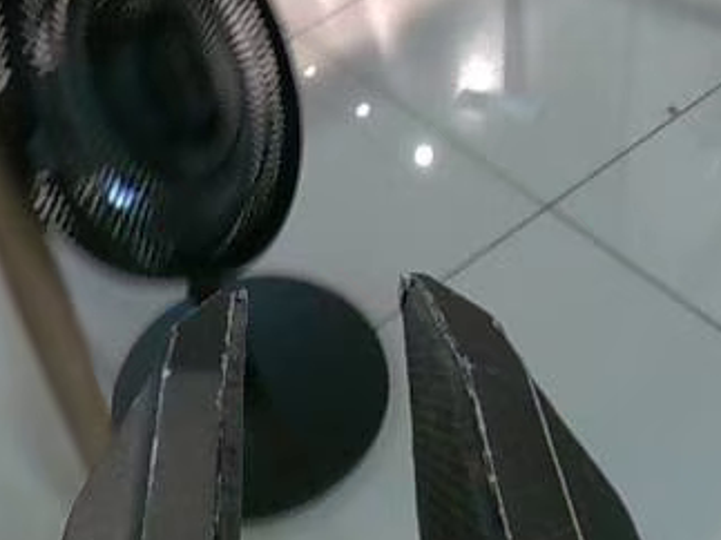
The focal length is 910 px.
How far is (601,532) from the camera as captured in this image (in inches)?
3.00

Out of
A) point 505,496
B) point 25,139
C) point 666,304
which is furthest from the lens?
point 666,304

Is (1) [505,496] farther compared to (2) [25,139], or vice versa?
(2) [25,139]

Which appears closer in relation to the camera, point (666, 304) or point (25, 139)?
point (25, 139)

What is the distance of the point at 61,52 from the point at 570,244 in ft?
2.114

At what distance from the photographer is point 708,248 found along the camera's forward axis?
3.382 ft

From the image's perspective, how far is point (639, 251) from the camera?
3.427 feet

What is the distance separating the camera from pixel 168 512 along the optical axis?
0.072 metres

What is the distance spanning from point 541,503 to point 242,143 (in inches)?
27.14

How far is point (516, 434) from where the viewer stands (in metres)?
0.082

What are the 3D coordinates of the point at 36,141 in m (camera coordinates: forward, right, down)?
(0.607, -0.226, -0.089)

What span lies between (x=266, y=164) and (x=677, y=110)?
0.635 meters

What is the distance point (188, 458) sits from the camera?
0.253 ft

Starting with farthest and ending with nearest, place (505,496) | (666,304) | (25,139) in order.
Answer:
(666,304) > (25,139) > (505,496)

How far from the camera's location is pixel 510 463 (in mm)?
78

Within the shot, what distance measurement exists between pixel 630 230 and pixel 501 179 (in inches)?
6.44

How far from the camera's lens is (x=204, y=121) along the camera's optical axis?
2.348ft

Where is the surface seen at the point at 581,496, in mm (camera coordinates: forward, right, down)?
(79, 18, 18)

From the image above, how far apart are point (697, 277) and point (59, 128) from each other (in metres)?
0.695

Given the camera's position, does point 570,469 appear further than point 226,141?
No

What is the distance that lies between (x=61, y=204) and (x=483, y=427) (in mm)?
594

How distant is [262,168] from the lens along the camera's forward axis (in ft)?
2.431

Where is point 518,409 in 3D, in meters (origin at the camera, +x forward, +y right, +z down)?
(0.085, 0.014, 0.012)
